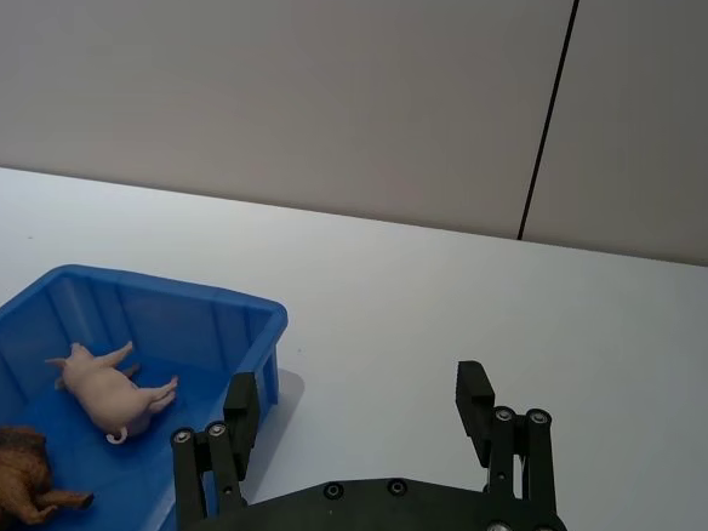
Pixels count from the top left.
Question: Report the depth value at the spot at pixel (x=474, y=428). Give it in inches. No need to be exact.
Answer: Approximately 6 inches.

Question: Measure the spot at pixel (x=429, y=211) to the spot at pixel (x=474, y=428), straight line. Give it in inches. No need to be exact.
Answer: Approximately 15 inches.

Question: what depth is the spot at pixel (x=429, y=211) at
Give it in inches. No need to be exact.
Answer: Approximately 20 inches.

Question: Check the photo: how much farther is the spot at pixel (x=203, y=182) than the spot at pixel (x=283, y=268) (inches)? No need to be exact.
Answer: Approximately 4 inches.

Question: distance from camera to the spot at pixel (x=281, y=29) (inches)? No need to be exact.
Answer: Approximately 17 inches.

